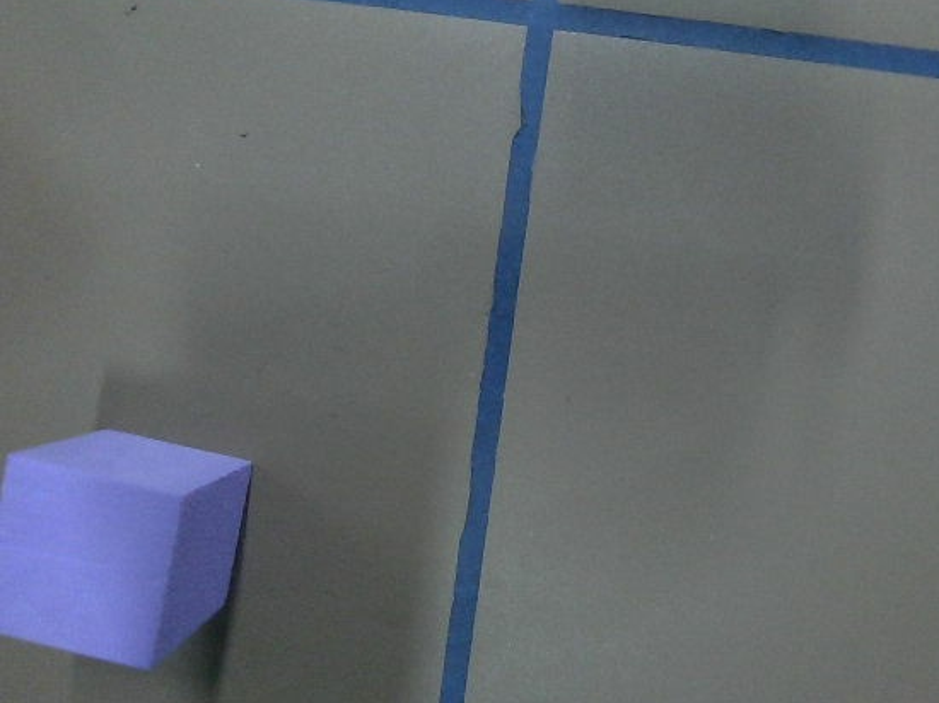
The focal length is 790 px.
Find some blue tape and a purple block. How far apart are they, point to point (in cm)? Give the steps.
Blue tape: pixel (502, 292), depth: about 30.8 cm
Purple block: pixel (120, 522), depth: about 25.7 cm
Offset in the image plane: about 14.5 cm
Depth offset = 30.8 - 25.7 = 5.1 cm
Total distance = sqrt(offset in the image plane^2 + depth offset^2) = sqrt(14.5^2 + 5.1^2) = 15.4 cm
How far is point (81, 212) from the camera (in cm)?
31.0
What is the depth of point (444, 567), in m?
0.32
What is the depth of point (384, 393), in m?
0.31
